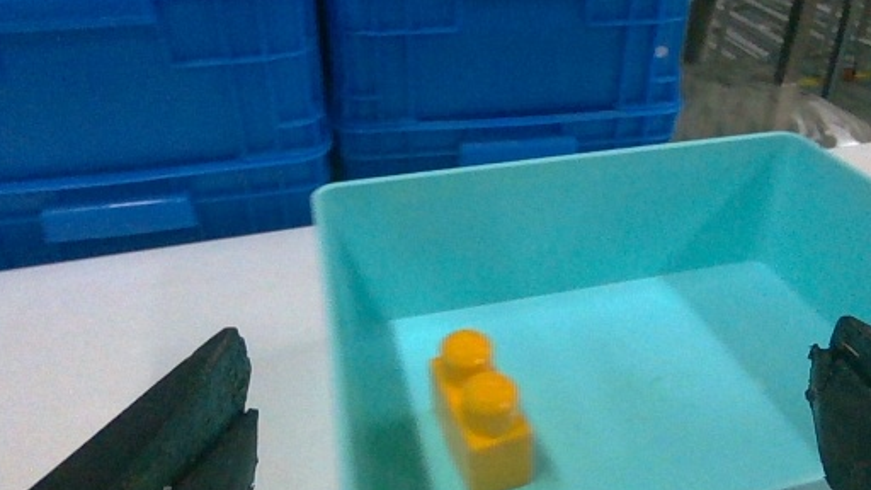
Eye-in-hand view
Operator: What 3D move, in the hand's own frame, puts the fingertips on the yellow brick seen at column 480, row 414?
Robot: left by 0.005 metres, down by 0.166 metres, forward by 0.138 metres
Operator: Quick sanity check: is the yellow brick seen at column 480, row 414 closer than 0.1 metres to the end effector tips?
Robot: no
